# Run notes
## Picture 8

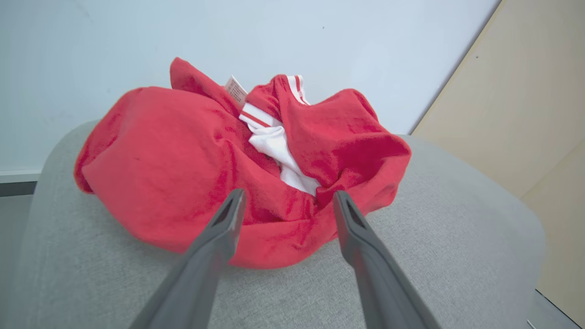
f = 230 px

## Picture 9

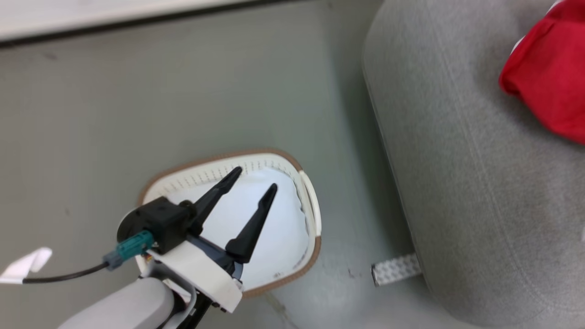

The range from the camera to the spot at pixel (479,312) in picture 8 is 7.9 inches.
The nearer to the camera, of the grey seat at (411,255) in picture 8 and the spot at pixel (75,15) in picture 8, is the grey seat at (411,255) in picture 8.
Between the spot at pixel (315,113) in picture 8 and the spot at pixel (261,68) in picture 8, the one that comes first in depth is the spot at pixel (315,113) in picture 8.
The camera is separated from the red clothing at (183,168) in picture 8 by 5.8 inches.
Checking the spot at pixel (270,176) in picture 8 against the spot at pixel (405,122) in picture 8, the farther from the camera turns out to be the spot at pixel (405,122) in picture 8.
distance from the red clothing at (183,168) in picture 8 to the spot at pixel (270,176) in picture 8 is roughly 2.3 inches
